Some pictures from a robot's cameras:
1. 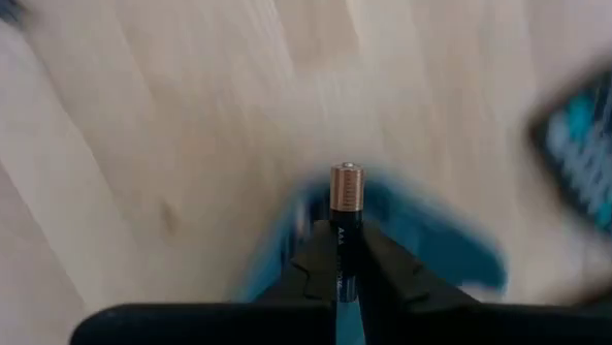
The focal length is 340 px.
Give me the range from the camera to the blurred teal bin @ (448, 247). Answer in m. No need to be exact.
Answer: around 0.28 meters
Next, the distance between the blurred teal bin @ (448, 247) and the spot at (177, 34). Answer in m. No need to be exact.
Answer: around 0.26 meters
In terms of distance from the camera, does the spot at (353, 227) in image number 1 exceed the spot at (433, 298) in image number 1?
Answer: yes
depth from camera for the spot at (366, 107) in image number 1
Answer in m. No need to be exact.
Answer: around 0.24 meters
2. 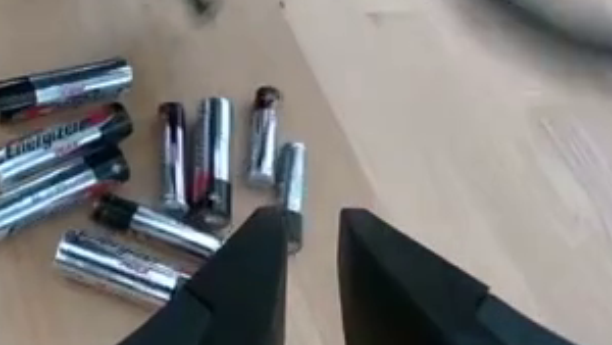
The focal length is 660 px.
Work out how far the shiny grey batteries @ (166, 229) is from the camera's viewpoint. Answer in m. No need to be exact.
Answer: around 0.21 meters
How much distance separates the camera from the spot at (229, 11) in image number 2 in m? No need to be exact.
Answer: around 0.29 meters
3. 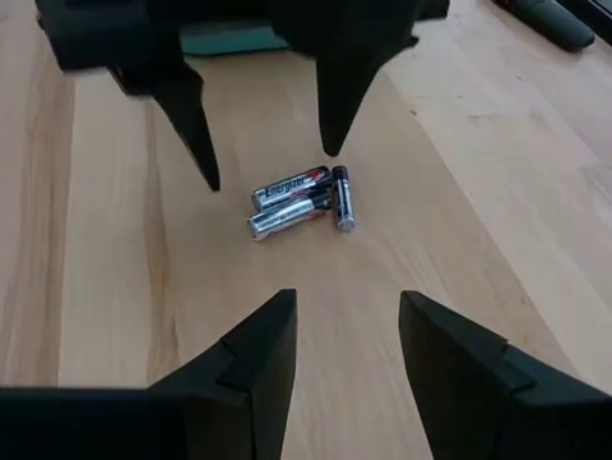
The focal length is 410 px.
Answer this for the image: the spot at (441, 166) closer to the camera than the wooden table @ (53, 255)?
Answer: no
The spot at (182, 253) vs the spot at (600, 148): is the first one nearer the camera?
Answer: yes
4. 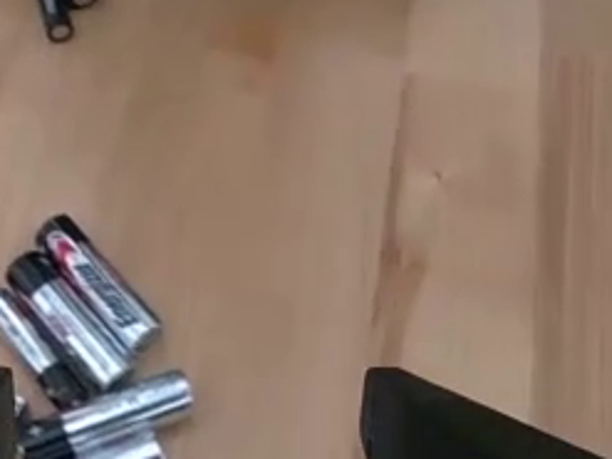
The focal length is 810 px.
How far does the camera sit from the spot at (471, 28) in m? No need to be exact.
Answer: around 0.33 meters
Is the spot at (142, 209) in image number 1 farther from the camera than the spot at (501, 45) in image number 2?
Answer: no
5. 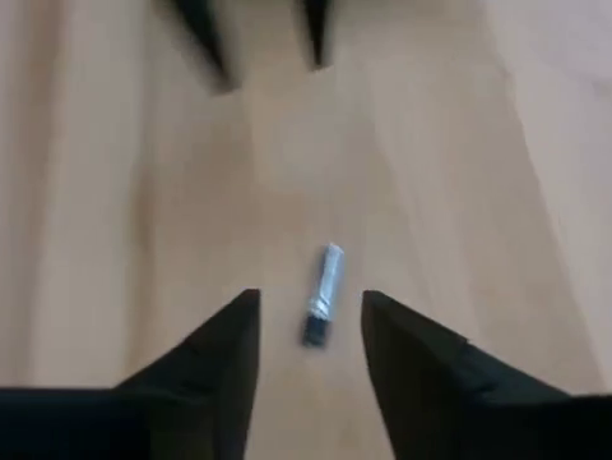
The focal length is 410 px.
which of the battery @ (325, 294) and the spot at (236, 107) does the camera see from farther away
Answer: the spot at (236, 107)
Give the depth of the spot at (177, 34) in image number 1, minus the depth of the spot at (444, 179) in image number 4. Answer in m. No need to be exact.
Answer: -0.08 meters
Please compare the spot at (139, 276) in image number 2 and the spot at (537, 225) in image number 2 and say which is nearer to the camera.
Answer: the spot at (139, 276) in image number 2
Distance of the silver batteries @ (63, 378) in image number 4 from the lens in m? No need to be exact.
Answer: around 0.22 meters
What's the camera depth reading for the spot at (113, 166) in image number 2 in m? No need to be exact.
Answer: around 0.21 meters
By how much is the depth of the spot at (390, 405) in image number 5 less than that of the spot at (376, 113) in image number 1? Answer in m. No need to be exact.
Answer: 0.16 meters
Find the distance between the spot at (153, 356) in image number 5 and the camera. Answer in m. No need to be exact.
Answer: around 0.17 meters
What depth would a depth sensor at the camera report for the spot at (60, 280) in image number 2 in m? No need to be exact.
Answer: around 0.20 meters
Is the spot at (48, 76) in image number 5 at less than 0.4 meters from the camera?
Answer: yes
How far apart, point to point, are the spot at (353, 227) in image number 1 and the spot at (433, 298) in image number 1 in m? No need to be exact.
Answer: around 0.04 meters
